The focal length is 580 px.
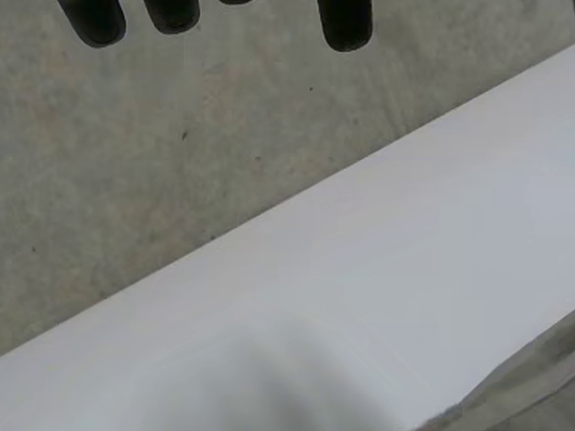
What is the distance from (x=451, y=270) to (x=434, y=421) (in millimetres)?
118

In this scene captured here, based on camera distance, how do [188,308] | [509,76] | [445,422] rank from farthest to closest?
[509,76]
[188,308]
[445,422]

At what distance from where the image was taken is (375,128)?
1.949 feet

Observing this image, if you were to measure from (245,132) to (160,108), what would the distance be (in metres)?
0.079

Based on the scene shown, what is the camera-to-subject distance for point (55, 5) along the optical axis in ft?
1.577

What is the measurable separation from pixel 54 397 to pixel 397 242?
10.03 inches

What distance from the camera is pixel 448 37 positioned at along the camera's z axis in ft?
1.984

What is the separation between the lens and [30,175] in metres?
0.498

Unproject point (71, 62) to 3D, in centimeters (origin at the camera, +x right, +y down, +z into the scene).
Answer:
(-17.7, -12.7, 49.2)

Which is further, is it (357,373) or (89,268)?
(89,268)

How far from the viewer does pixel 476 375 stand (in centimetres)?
26.9

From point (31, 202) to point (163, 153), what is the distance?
0.114 metres

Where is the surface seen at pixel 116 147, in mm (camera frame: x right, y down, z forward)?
(-147, -59, 516)

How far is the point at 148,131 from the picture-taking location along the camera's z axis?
52.2 centimetres

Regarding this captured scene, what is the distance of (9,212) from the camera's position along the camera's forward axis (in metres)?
0.498

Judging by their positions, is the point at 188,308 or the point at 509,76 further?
the point at 509,76

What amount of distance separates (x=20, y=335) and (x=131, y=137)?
191mm

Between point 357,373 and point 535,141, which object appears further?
point 535,141

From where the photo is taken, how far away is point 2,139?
48.6cm

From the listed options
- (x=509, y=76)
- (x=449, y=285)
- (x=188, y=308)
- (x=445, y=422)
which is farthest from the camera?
(x=509, y=76)

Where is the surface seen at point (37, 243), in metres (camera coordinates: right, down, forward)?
(-0.208, 0.023, 0.509)

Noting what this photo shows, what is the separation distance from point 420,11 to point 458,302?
14.84 inches

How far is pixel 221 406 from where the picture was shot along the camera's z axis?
0.328 metres
